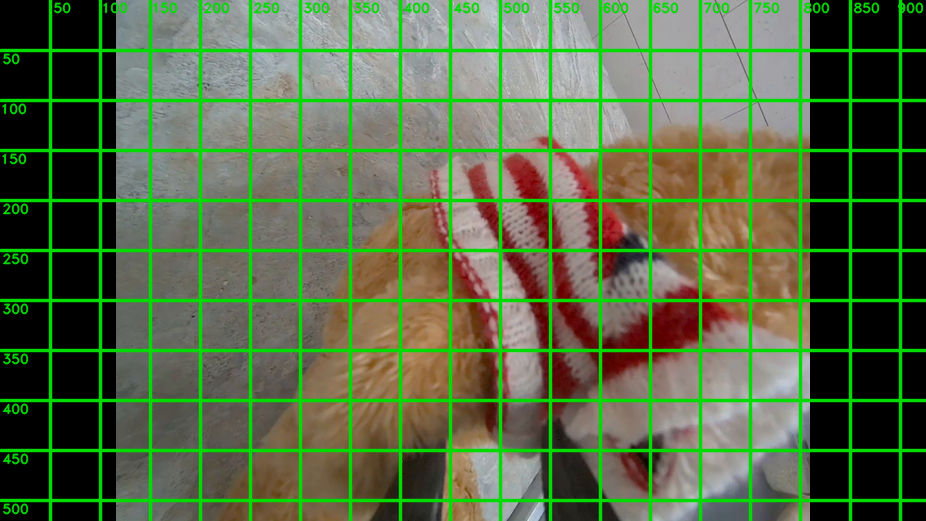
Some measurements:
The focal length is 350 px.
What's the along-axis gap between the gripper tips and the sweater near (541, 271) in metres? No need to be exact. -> 0.01
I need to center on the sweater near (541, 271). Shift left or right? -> right
